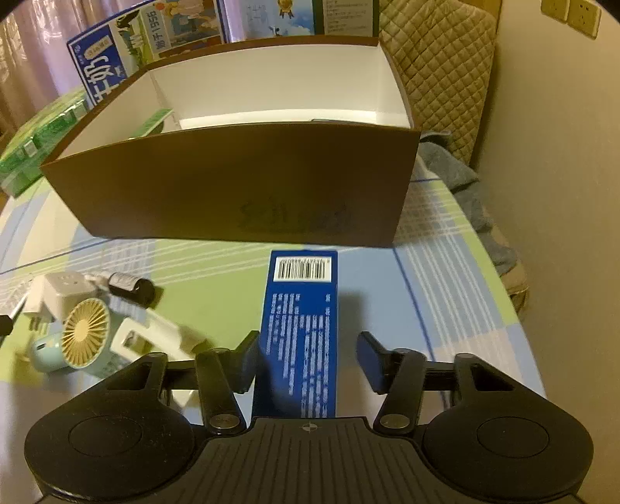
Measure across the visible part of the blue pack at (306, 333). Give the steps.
Actual size: about 3.3 cm
Edge pixels: (260, 332), (336, 335)
Size in the image = sqrt((336 - 260)^2 + (335 - 332)^2) = 76 px
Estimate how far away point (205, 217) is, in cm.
23.4
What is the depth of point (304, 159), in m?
0.174
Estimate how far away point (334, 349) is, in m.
0.119
